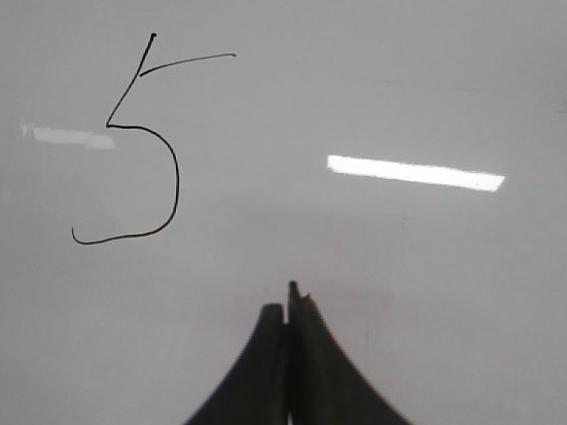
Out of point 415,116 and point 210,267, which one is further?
point 210,267

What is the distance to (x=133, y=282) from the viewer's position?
16.29 inches

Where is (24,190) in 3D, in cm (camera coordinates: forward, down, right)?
(42.6, -1.8, -21.7)

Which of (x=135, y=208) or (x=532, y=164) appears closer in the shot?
(x=532, y=164)

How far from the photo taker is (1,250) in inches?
16.98

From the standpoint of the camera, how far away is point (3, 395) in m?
0.43

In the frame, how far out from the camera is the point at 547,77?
359 mm

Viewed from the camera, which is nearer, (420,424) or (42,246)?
(420,424)

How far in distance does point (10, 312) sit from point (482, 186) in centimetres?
39.2

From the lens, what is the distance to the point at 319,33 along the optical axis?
15.08 inches

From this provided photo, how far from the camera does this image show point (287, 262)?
393mm

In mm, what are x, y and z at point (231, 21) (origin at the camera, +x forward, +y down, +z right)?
(393, -149, -41)

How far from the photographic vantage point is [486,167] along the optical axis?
1.205 ft

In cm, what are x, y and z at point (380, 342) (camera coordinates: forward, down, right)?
(38.3, 9.7, 7.2)

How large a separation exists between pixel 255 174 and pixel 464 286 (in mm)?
176

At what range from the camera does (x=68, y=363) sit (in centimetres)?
42.5

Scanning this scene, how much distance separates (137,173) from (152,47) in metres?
0.10

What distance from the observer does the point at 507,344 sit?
368mm

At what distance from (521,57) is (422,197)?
0.393 ft

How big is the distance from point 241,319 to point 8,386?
0.694 feet

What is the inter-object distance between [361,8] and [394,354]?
0.849 ft
